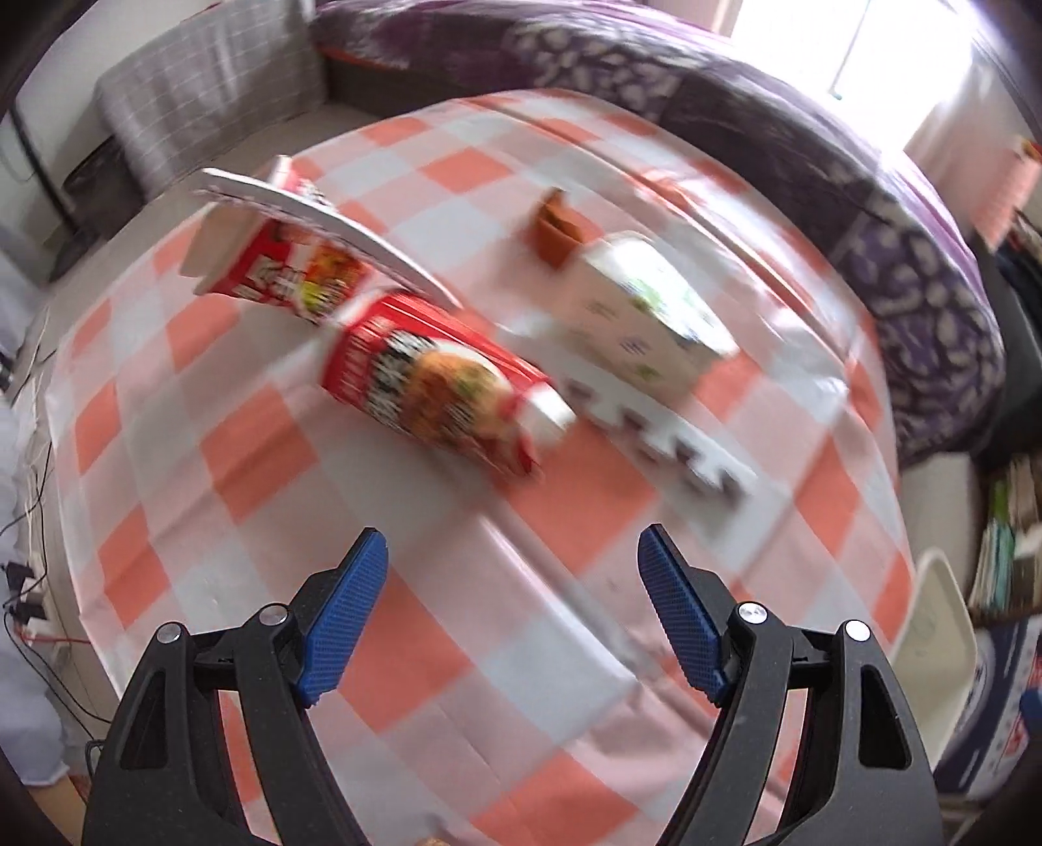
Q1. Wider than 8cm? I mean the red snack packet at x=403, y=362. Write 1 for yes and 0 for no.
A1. 0

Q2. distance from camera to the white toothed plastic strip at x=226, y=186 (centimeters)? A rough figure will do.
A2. 10cm.

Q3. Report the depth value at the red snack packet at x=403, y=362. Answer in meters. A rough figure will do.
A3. 0.14m.

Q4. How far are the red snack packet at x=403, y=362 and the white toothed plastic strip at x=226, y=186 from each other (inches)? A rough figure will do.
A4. 4in.

